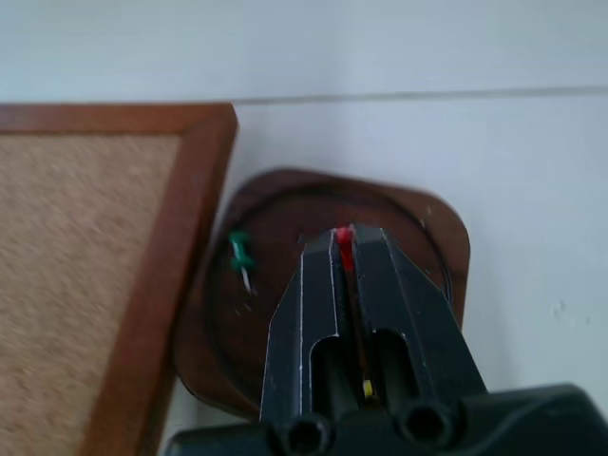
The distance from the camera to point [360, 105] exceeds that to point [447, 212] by 3.5 centimeters.
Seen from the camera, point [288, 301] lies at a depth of 7.3 centimeters.
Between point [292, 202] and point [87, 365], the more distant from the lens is point [292, 202].
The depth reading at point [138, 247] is 13.8 centimeters.
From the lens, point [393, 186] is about 14.8 centimeters away.
